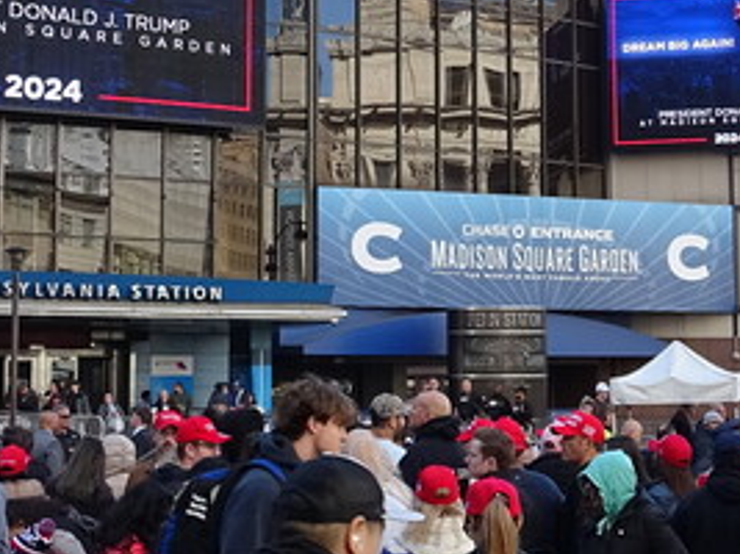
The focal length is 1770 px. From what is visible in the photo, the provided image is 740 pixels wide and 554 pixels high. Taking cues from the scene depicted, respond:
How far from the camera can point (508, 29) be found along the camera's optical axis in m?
47.4

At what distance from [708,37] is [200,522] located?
4143 centimetres

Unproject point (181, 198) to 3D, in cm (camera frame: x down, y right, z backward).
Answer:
(-181, -429, -4045)

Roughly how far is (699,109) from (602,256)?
4.94m

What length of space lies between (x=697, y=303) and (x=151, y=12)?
1752cm

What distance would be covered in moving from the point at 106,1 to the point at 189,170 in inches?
202

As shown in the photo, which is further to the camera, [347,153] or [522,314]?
[347,153]

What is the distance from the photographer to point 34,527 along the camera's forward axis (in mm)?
10663

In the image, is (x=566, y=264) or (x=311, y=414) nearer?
(x=311, y=414)

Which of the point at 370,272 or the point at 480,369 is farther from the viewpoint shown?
the point at 370,272

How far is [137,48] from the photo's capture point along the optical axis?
3733 cm

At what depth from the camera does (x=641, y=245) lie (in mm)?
46363

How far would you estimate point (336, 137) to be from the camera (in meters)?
44.2

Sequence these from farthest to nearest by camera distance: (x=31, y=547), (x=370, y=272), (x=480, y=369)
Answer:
(x=370, y=272)
(x=480, y=369)
(x=31, y=547)

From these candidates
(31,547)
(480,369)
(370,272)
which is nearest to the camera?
(31,547)

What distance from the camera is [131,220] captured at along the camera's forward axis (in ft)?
130

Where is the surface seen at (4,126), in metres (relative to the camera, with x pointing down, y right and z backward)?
(-3.23, -7.80, -37.85)

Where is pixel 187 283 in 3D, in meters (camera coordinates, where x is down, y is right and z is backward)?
(0.13, -3.94, -38.45)

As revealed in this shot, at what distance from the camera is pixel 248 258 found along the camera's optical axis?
41856 millimetres

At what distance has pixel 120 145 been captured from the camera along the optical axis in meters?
39.4

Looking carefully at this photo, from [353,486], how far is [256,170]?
3854 cm

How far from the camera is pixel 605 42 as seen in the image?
1900 inches

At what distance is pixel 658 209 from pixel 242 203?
11.6m
